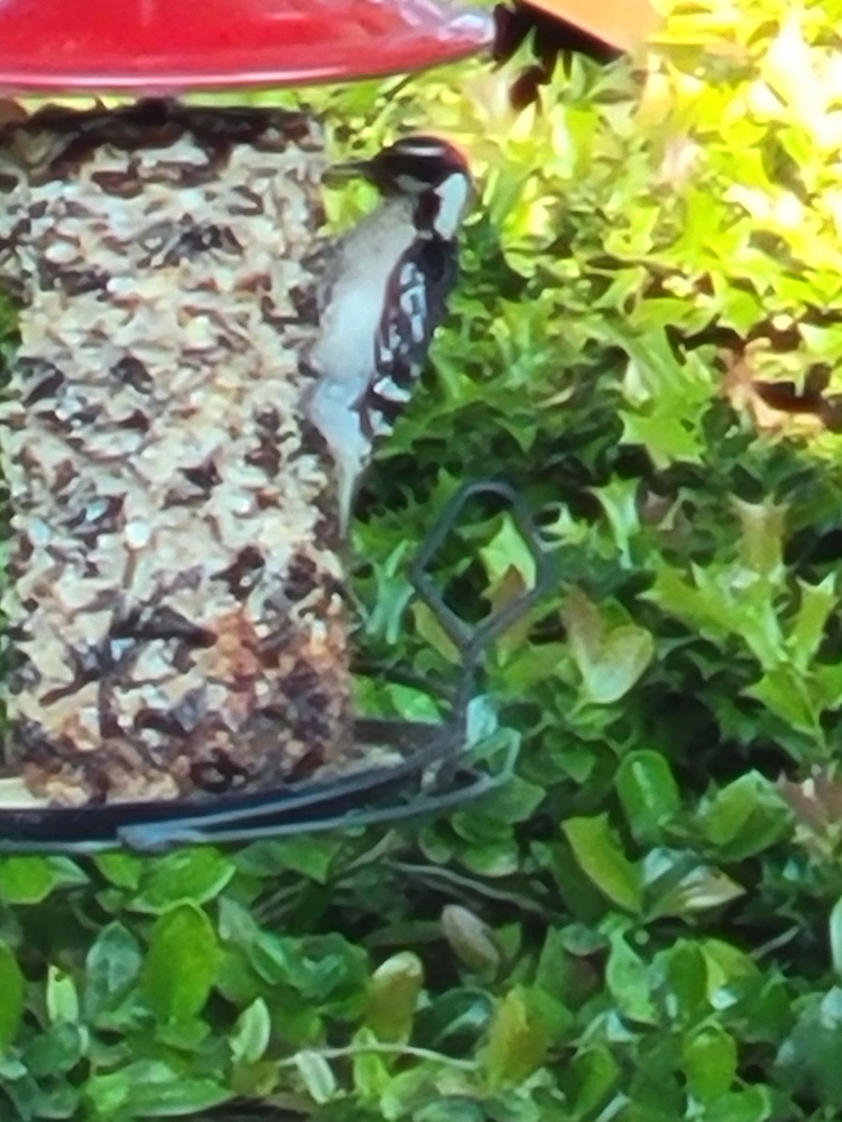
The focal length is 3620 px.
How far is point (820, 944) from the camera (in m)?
1.37
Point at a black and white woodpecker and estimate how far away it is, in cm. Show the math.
Position in the image: (384, 301)
Edges: (341, 533), (428, 136)
Apparent size = √((428 − 341)² + (533 − 136)²) = 406 px
Real size ≈ 16.8 cm
Distance from the camera = focal length × real size ÷ apparent size = 3620 × 16.8 ÷ 406 = 149.8 cm
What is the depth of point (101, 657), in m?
1.47
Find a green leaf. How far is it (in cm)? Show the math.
Position in the image: (180, 963)
Edges: (170, 1020), (190, 903)
Apparent size = √((190 − 170)² + (1020 − 903)²) = 119 px
Real size ≈ 4.3 cm
Distance from the camera = focal length × real size ÷ apparent size = 3620 × 4.3 ÷ 119 = 130.8 cm
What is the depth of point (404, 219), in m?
1.50
